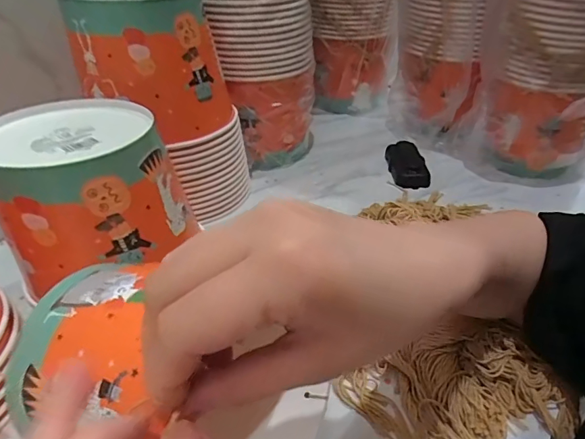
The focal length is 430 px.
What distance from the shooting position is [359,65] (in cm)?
75.7

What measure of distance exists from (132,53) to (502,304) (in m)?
0.409

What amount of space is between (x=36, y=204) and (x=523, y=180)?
0.571 meters

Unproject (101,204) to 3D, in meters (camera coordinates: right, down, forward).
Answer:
(-0.139, -0.009, 0.361)

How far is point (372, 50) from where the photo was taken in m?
0.742

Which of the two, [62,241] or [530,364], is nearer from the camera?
[530,364]

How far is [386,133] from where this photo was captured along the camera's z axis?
2.467ft

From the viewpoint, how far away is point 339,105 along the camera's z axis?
2.691 ft

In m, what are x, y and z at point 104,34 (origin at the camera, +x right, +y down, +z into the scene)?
(-0.167, -0.169, 0.460)

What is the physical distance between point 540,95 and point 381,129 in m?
0.295

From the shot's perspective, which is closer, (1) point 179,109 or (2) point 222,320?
(2) point 222,320

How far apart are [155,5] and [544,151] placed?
49.4cm

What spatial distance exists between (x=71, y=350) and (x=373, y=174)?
47.3cm

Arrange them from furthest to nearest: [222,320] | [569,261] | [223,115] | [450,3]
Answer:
[450,3], [223,115], [569,261], [222,320]

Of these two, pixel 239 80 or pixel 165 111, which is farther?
pixel 239 80

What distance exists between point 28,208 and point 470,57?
55.5cm

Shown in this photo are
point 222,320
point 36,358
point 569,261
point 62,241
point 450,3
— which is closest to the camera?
point 222,320

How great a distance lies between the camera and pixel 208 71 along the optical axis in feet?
1.674

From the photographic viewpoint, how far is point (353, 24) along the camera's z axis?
0.729 metres

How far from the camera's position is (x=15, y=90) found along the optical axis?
1.740ft

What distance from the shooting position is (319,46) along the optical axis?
74.7 cm

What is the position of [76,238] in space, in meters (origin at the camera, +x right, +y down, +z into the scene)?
(-0.161, 0.017, 0.368)

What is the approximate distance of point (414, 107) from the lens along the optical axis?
68.1 cm
